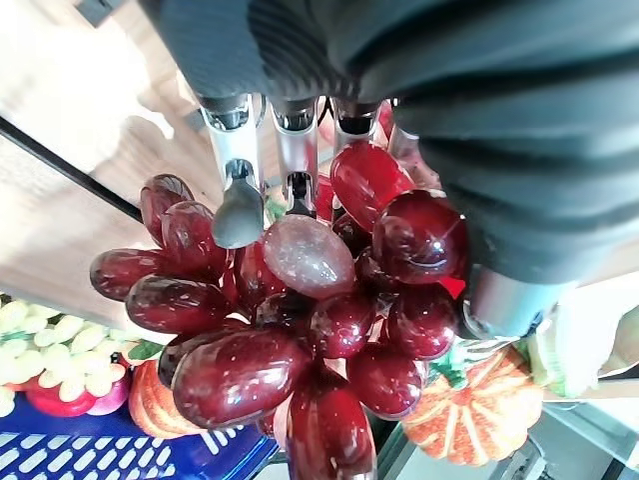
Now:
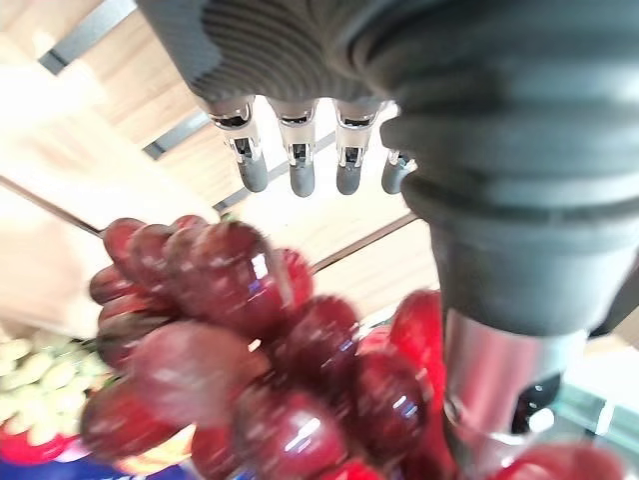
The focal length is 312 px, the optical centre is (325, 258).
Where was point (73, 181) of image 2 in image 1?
[106, 159]
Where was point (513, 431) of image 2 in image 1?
moved
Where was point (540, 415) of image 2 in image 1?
moved
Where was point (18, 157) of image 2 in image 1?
[47, 129]
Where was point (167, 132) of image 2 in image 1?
hidden
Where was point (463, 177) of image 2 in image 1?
on the gripper
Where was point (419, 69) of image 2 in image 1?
on the gripper
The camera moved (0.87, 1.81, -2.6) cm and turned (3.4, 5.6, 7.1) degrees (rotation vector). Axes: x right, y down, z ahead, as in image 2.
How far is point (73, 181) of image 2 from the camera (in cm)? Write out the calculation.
In image 1: (106, 159)
Lens distortion: small
With the camera's turn undone = (106, 159) rotated by (-3.4, -5.6, -7.1) degrees = (50, 203)
Shift in x = 50 - 73 = -23 px
Pixels from centre = 50 - 325 = -275 px
Depth = (focal length * move right - pixels from centre * move ahead) / shift = (312 * 0.87 - (-275) * (-2.6)) / (-23) = (271.44 - 715) / (-23) = -443.56 / (-23) = 19.3 cm
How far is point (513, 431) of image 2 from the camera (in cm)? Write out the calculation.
In image 1: it moved, so can't triangulate
Depth: about 6.5 cm
